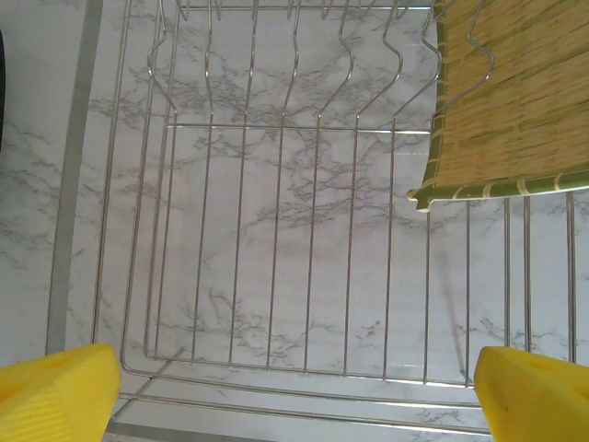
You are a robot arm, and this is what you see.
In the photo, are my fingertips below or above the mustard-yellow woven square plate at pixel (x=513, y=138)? In the photo, the fingertips are below the mustard-yellow woven square plate at pixel (x=513, y=138).
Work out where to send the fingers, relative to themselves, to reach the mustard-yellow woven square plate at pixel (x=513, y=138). Roughly 13.5 cm right, 2.7 cm up and 15.8 cm forward.
